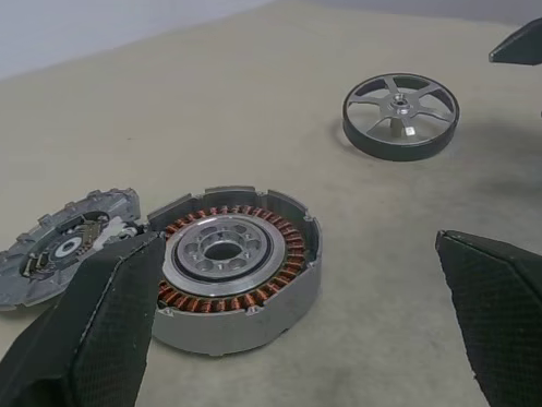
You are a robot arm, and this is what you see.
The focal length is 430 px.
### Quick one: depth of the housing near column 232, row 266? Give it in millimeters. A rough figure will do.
197 millimeters

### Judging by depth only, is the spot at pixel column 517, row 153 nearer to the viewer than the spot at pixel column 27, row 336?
No

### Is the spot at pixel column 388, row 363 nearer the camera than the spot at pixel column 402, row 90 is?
Yes

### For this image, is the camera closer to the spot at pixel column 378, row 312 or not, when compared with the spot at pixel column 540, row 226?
Yes

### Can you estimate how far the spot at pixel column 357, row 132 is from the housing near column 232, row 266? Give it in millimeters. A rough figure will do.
161 millimeters

